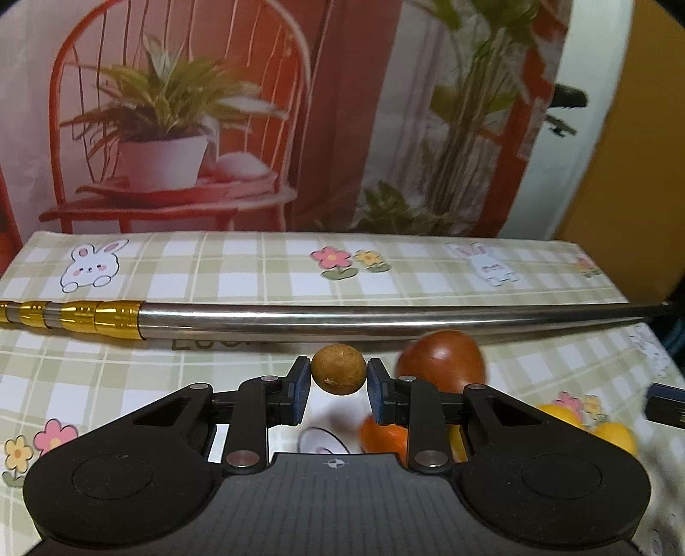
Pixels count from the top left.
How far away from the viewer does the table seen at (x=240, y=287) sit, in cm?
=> 27.2 centimeters
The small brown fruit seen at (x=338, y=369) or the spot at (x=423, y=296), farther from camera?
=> The spot at (x=423, y=296)
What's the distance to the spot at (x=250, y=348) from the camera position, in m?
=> 0.225 meters
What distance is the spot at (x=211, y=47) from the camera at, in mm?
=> 308 millimeters
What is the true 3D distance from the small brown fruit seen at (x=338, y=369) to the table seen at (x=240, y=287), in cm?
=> 16.2 centimeters
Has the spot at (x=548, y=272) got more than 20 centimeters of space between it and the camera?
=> Yep
